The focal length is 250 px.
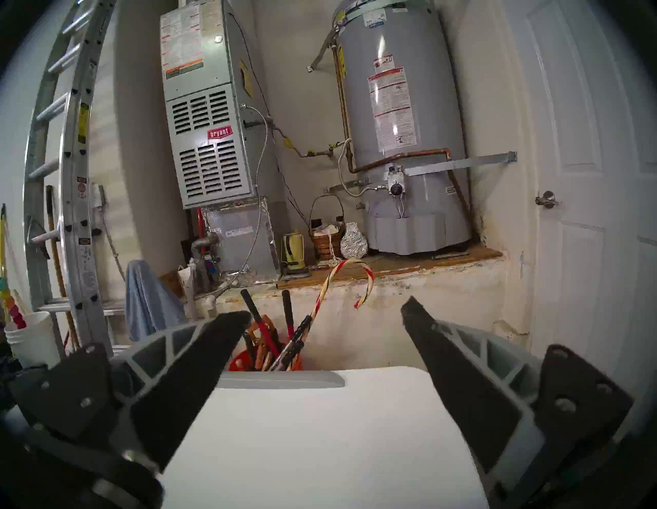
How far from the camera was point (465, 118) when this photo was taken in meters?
1.25

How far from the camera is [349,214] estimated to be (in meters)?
1.78

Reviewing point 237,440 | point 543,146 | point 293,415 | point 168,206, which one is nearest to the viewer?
point 237,440

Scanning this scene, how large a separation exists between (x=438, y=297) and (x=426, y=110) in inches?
35.89

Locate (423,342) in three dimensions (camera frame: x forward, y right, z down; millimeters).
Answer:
(92, 38, 36)

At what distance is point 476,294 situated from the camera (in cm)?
118.8

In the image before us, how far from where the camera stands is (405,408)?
243 mm

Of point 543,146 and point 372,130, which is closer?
point 543,146

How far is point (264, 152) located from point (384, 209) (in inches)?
28.84

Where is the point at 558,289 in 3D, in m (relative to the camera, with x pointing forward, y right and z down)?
(0.853, 0.938, 0.161)

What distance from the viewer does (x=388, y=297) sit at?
3.916 ft

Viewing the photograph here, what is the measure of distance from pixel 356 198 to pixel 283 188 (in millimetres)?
532

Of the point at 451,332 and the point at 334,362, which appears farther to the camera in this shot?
the point at 334,362

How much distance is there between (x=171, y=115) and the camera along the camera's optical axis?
1.05 m

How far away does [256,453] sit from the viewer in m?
0.21

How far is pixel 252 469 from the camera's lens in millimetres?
194

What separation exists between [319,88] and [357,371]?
1906mm

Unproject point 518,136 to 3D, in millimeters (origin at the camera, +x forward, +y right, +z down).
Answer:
(914, 812, -472)

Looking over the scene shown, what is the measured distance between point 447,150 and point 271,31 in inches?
62.57

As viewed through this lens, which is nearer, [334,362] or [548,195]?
[548,195]

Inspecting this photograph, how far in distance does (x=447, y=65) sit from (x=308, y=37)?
1.07 metres

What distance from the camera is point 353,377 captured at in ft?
0.99

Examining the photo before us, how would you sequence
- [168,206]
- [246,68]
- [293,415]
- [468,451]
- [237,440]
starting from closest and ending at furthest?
[468,451]
[237,440]
[293,415]
[246,68]
[168,206]
